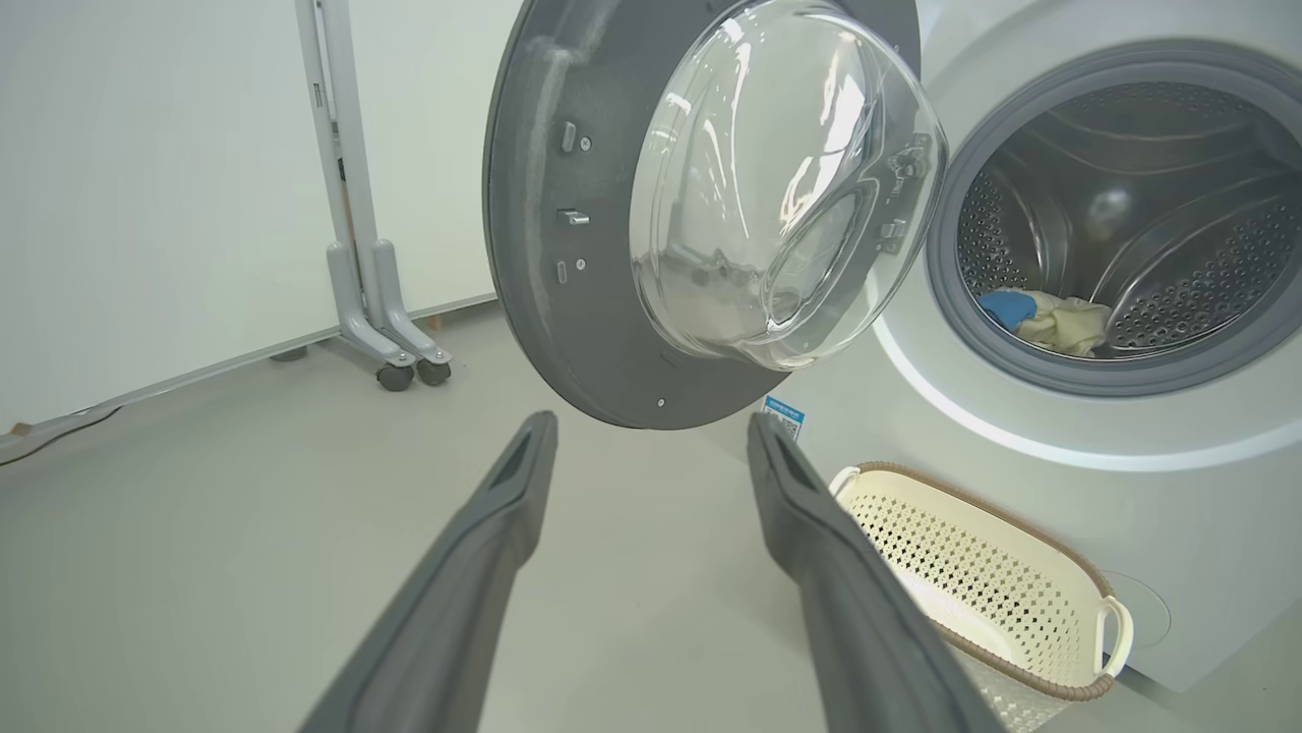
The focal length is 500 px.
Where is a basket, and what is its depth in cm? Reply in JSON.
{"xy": [1014, 597], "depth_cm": 60.1}
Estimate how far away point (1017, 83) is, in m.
0.480
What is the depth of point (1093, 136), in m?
0.635
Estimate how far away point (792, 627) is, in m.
0.599
